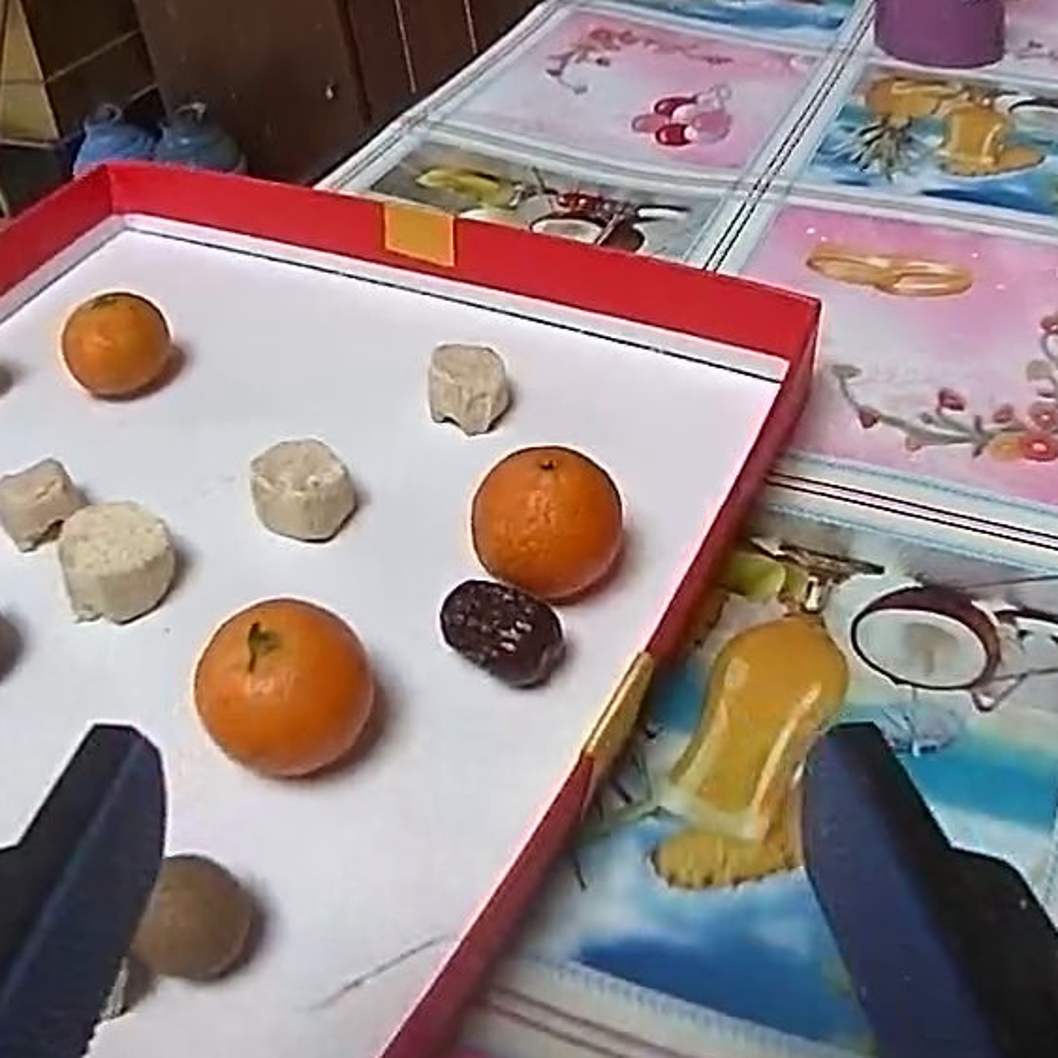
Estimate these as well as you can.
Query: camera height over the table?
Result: 19.3 centimetres.
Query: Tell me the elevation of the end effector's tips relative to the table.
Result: 8.4 centimetres.
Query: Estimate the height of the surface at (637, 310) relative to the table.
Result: 1.6 centimetres.
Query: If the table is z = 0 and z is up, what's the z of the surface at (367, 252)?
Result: 2.0 centimetres.
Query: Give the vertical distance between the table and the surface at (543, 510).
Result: 3.0 centimetres.
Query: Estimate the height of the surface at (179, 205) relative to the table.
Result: 2.7 centimetres.
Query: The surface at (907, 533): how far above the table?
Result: 0.0 centimetres.
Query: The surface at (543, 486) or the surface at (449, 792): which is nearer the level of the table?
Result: The surface at (449, 792).
